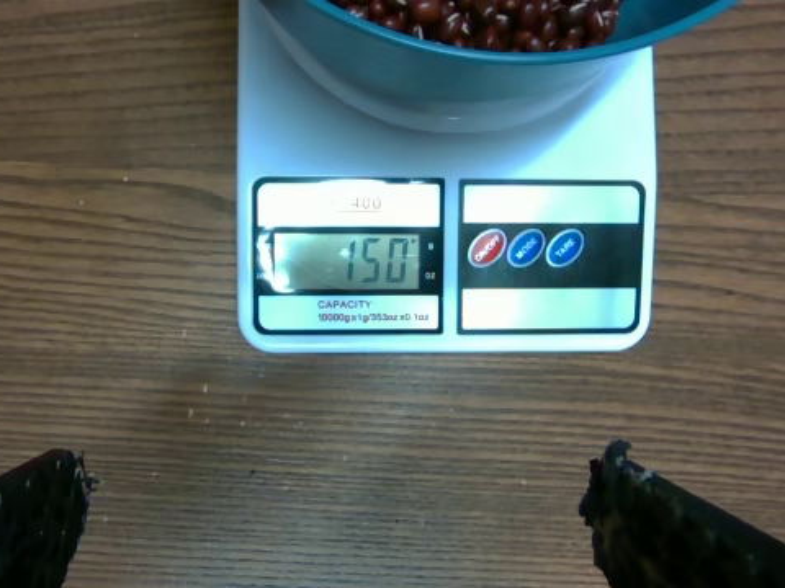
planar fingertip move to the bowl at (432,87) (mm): 24 right and 60 up
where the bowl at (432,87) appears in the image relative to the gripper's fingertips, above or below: above
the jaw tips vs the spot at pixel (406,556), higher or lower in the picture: higher
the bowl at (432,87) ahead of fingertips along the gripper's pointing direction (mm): 80
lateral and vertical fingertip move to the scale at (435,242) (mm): 33 right and 5 up
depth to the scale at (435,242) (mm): 192
